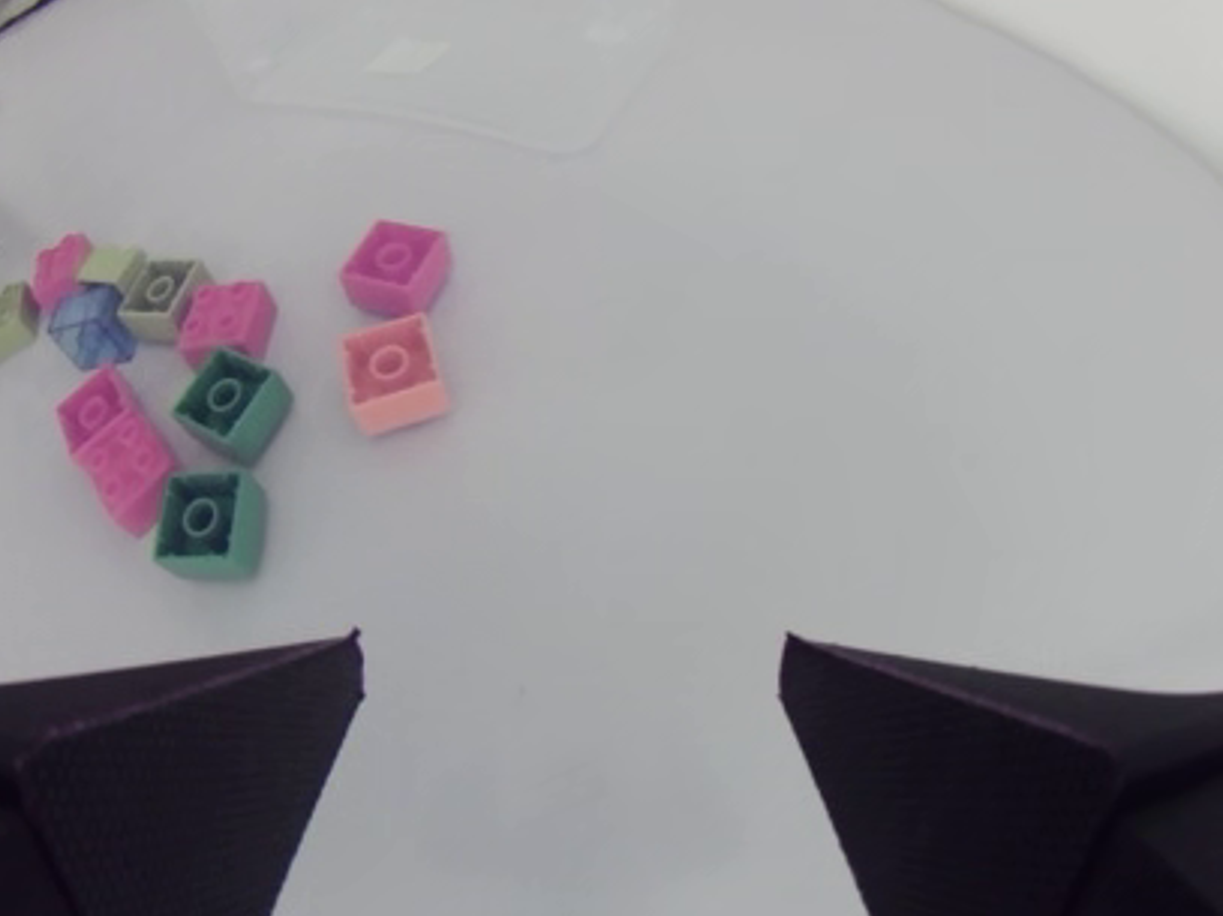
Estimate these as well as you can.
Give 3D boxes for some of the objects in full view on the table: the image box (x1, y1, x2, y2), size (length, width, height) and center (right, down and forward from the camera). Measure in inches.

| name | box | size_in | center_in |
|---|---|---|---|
| teal toy brick | [153, 469, 267, 580] | [1.4, 1.3, 0.9] | [-5.2, 0.9, 7.8] |
| pink toy brick | [75, 411, 177, 538] | [1.6, 1.3, 0.8] | [-6.8, 0.2, 8.1] |
| teal toy brick | [174, 348, 294, 466] | [1.5, 1.4, 0.9] | [-5.3, -0.7, 8.6] |
| pink toy brick | [343, 315, 451, 435] | [1.5, 1.2, 0.8] | [-2.9, -1.1, 9.0] |
| pink toy brick | [340, 219, 451, 318] | [1.4, 1.4, 0.9] | [-3.2, -2.8, 9.8] |

